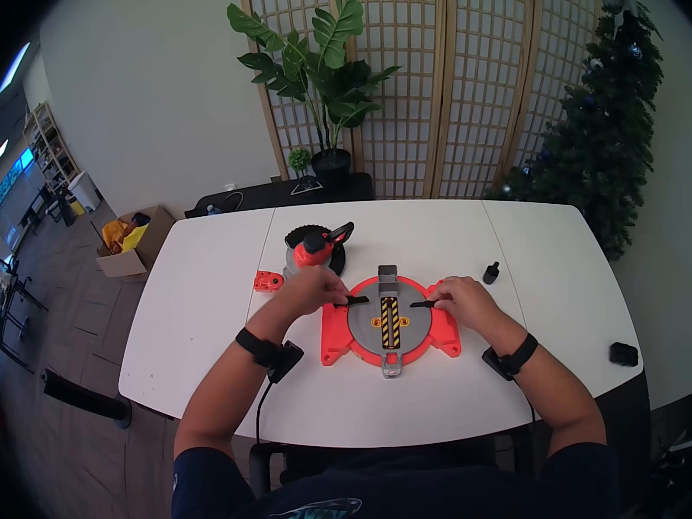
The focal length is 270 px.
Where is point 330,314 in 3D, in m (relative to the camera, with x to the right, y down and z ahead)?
(-0.029, 0.103, 0.487)

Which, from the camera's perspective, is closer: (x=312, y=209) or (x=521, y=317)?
(x=521, y=317)

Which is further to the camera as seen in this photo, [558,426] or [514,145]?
[514,145]

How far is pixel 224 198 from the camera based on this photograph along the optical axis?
51.34 inches

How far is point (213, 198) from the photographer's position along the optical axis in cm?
136.8

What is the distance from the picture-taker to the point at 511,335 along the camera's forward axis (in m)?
0.318

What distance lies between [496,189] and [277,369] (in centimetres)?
129.2

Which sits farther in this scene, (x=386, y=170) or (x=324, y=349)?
(x=386, y=170)

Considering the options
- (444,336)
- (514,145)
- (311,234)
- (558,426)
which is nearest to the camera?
(558,426)

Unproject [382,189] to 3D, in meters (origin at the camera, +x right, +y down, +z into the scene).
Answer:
(0.198, -0.385, 1.414)

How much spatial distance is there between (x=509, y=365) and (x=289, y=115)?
48.81 inches

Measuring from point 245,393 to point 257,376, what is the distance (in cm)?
3.1

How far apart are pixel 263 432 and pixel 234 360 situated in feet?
0.669

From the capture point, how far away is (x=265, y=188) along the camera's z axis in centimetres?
142.3

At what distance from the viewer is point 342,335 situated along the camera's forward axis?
0.457m

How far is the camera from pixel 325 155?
113.7 centimetres

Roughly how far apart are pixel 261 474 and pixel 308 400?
20.9 cm

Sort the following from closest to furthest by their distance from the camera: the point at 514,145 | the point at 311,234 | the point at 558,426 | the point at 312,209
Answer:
1. the point at 558,426
2. the point at 311,234
3. the point at 312,209
4. the point at 514,145

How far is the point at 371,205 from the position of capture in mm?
698

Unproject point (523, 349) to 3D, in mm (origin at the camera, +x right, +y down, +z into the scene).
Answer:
(258, 132, 308)

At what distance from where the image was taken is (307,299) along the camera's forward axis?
1.287ft

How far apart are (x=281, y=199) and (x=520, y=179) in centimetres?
115.8

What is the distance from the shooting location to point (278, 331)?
352mm
